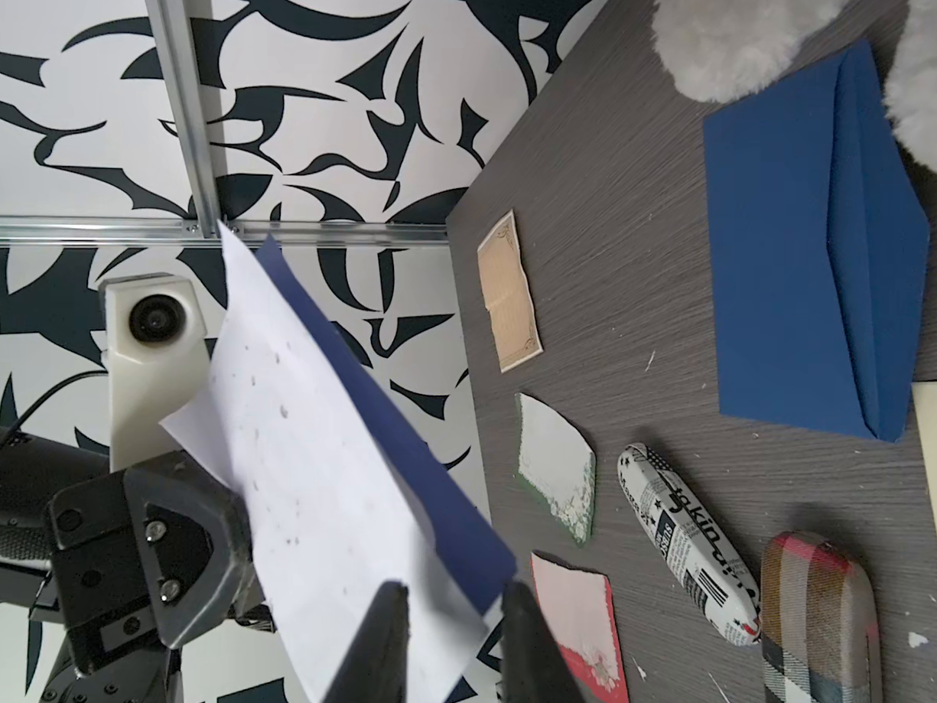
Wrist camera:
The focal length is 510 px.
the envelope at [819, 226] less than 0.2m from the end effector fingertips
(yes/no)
no
